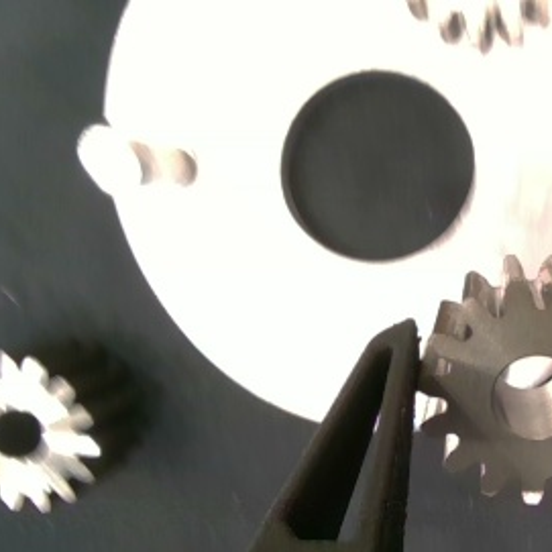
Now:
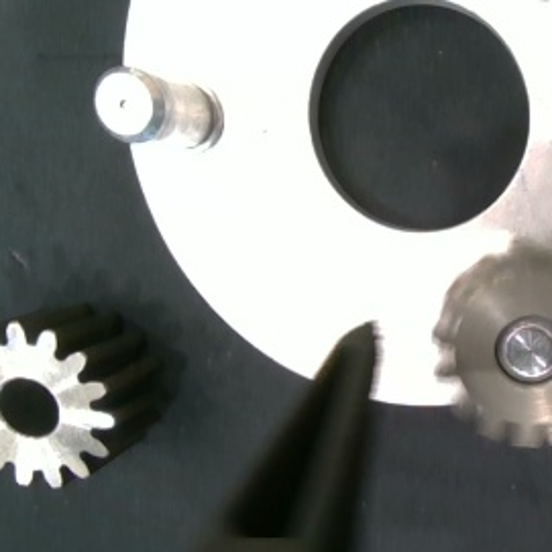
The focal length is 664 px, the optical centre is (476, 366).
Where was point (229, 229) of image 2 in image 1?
[206, 269]
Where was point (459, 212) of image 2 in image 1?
[411, 247]
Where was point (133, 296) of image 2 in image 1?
[116, 331]
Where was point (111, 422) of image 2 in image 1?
[96, 450]
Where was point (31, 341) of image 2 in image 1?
[17, 368]
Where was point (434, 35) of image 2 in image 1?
[391, 97]
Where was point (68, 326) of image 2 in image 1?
[55, 359]
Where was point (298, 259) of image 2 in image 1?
[269, 297]
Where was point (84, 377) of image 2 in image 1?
[70, 404]
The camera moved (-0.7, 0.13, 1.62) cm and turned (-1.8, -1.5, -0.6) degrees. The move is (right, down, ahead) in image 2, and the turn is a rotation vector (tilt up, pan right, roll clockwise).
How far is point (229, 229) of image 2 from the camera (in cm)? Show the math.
Same point in image 1: (206, 269)
Lens distortion: small
Corrected for the turn = (206, 269) rotated by (1.8, 1.5, 0.6) degrees = (226, 246)
Parallax in y = 246 - 229 = 17 px
Pixels from centre = 246 - 366 = -120 px
Depth = (focal length × move down - pixels from centre × move ahead) / parallax = (664 × 0.13 - (-120) × 1.62) / 17 = (86.32 - (-194.4)) / 17 = 280.72 / 17 = 16.5 cm
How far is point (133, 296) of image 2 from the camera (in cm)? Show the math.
Same point in image 1: (116, 331)
Lens distortion: small
Corrected for the turn = (116, 331) rotated by (1.8, 1.5, 0.6) degrees = (138, 307)
Parallax in y = 307 - 296 = 11 px
Pixels from centre = 307 - 366 = -59 px
Depth = (focal length × move down - pixels from centre × move ahead) / parallax = (664 × 0.13 - (-59) × 1.62) / 11 = (86.32 - (-95.58)) / 11 = 181.9 / 11 = 16.5 cm
